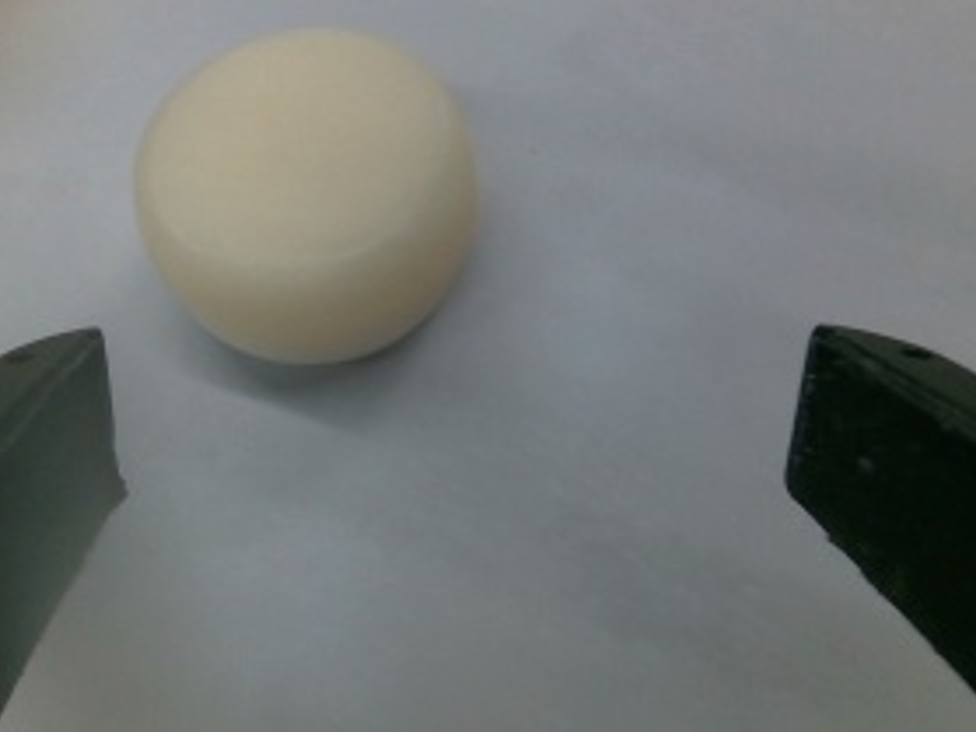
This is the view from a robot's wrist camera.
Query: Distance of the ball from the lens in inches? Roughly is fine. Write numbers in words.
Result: Five inches.
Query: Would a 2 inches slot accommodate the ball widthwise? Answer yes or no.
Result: No.
